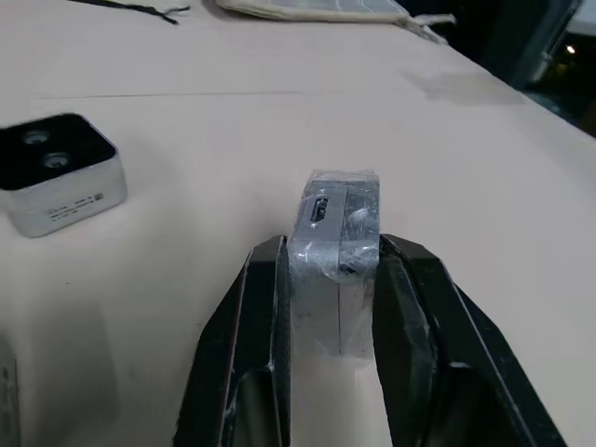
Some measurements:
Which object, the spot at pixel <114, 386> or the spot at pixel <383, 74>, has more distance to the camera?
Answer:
spot at pixel <383, 74>
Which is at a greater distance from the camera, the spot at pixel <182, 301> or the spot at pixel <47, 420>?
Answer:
spot at pixel <182, 301>
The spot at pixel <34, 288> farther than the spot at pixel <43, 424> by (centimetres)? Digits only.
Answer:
3.2
